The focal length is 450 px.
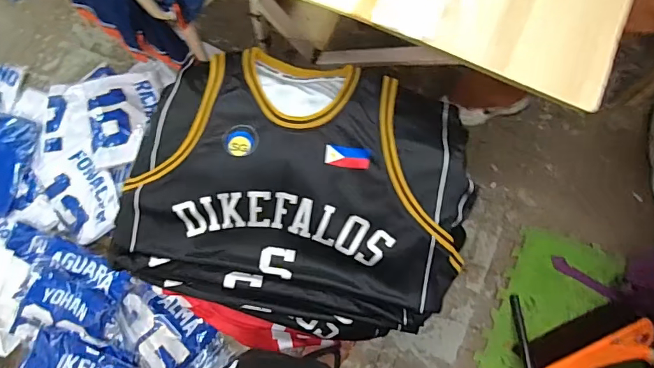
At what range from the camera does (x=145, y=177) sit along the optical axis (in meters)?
0.691

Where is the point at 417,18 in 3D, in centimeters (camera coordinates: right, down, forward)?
(12.2, -22.7, 63.1)

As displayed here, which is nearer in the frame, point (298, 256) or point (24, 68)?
point (298, 256)

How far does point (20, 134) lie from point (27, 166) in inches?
3.46

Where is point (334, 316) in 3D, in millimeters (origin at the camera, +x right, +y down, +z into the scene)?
(11, 215, 727)

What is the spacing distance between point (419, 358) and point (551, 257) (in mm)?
439

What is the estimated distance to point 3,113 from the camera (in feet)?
3.860

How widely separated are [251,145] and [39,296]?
0.805 meters

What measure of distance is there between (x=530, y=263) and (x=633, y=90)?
553mm

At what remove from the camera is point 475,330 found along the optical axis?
1.198m

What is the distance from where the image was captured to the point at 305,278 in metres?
0.702

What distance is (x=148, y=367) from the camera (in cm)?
107.1

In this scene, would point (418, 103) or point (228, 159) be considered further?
point (418, 103)

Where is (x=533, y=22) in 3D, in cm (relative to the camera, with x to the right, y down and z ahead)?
(28.7, -22.6, 65.5)

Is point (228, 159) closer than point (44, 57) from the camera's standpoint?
Yes

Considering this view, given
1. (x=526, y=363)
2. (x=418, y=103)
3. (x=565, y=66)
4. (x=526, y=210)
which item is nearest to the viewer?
(x=565, y=66)

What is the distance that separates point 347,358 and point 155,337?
49.1 cm

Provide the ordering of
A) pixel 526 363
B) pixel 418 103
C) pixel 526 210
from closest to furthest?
pixel 418 103
pixel 526 363
pixel 526 210

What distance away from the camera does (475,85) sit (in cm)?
126.8

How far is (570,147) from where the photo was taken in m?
1.299

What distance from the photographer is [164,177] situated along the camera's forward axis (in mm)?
686

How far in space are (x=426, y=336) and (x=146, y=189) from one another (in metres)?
0.836

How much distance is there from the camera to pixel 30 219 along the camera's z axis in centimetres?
117.1
